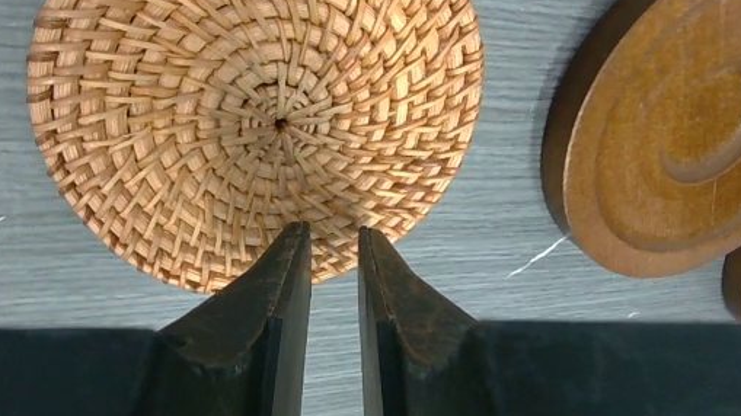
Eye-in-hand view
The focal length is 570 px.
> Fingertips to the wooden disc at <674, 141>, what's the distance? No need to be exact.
11 cm
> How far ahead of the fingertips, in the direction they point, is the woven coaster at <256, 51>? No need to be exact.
2 cm
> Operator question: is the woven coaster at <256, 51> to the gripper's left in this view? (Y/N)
Y
